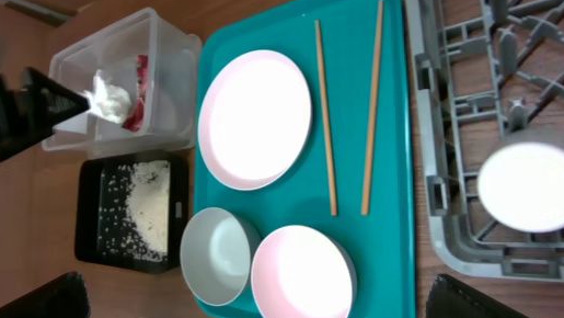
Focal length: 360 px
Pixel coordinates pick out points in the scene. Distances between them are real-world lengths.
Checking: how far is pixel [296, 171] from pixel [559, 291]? Around 10.5 in
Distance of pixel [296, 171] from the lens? Around 17.5 in
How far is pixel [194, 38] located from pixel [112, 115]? Around 8.5 in
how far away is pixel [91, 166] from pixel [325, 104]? Around 19.6 in
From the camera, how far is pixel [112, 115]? Around 24.7 in
